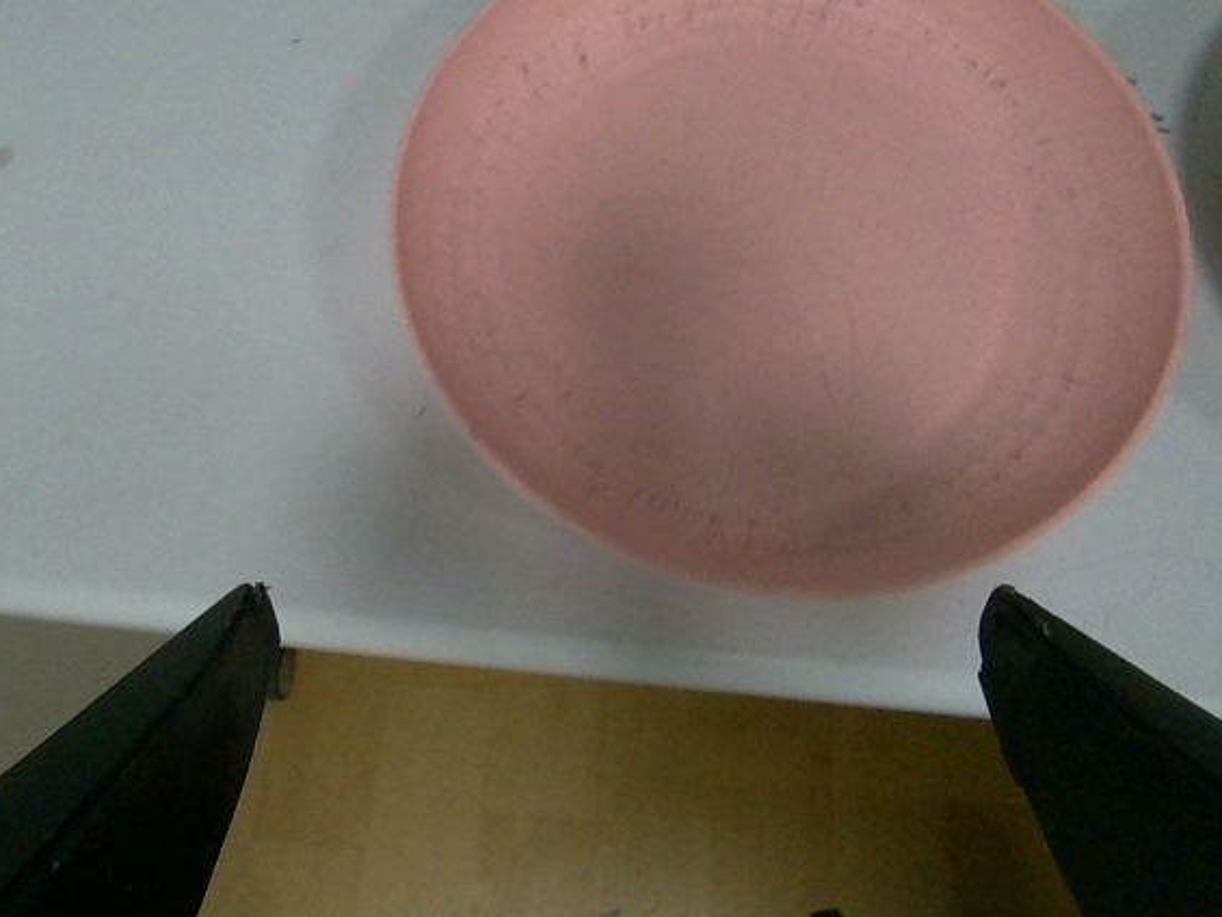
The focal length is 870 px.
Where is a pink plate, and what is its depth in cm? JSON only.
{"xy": [790, 236], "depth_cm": 27.3}
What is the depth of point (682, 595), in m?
0.242
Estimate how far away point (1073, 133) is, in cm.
26.3
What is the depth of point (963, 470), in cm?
24.1
